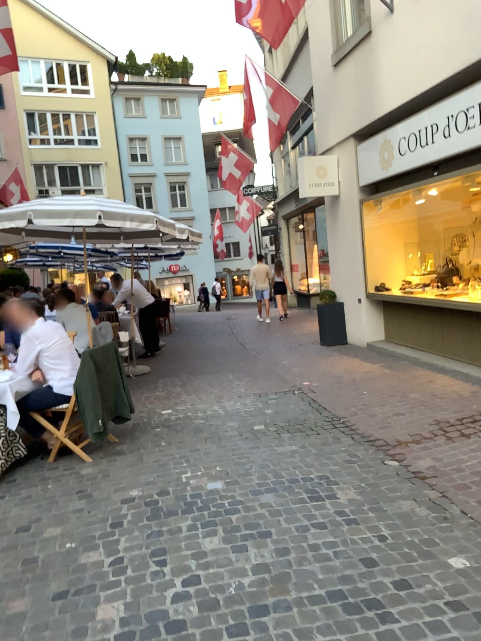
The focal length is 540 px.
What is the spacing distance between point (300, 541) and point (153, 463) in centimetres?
159

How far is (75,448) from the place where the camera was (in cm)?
412

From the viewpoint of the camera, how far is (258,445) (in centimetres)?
425

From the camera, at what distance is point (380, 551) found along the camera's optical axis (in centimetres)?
262

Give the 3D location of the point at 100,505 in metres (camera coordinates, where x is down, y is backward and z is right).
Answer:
(1.21, -3.36, -0.87)

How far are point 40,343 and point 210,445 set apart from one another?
1.60 m

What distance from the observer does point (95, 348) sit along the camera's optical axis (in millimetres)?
4375

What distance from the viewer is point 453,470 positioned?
3547 millimetres

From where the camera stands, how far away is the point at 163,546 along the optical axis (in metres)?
2.78

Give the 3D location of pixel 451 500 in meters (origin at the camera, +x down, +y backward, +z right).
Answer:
(1.11, -3.17, 1.25)

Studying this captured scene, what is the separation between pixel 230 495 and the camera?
332 centimetres

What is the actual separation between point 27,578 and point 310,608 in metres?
1.39

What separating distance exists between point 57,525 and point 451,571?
2.16 meters

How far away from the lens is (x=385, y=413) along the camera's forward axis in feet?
15.7

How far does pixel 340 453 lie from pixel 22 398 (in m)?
2.49

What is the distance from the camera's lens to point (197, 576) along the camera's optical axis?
8.20ft

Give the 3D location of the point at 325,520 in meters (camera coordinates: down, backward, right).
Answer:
(1.14, -2.95, 0.48)
